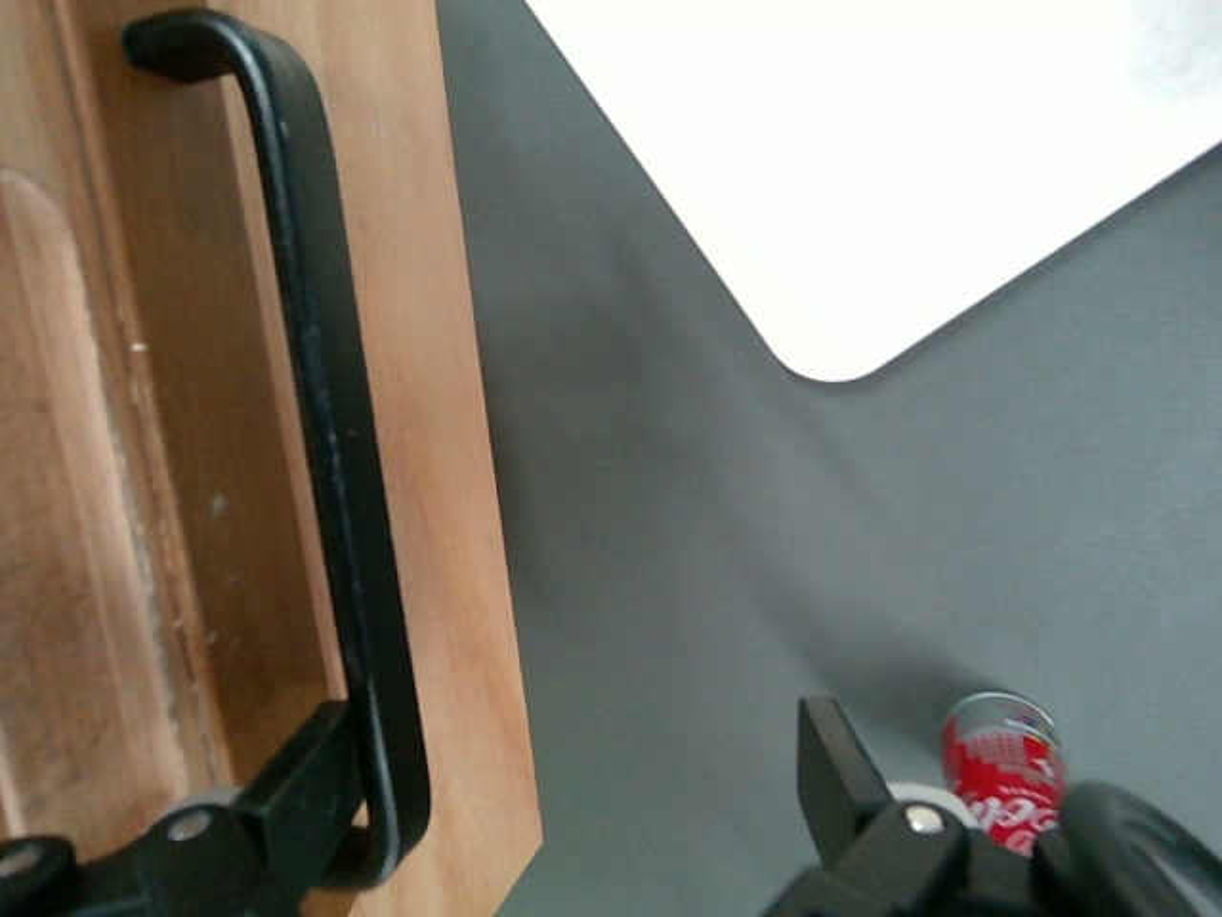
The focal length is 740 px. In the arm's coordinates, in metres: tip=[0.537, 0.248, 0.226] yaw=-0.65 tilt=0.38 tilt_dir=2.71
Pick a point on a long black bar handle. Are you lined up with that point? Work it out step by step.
Long black bar handle: pixel (335, 478)
Spot straight below the gripper: (775, 466)
Offset right in the picture ~ -0.035 m
Offset up in the picture ~ 0.055 m
Picture right, in the arm's axes = (cos(yaw), sin(yaw)) = (cos(-0.65), sin(-0.65)) = (0.796, -0.605)
Picture up, in the arm's axes = (-sin(yaw), cos(yaw)) = (0.605, 0.796)
Move = offset right * picture right + offset up * picture up = -0.035 * (0.796, -0.605) + 0.055 * (0.605, 0.796) = (0.005, 0.065) m
New position = tip + move = (0.537, 0.248) + (0.005, 0.065) = (0.542, 0.313) m
Length of the move = sqrt(0.005**2 + 0.065**2) = 0.065 m
Lined up (within 0.02 m)? 0.065 >= 0.02, so no
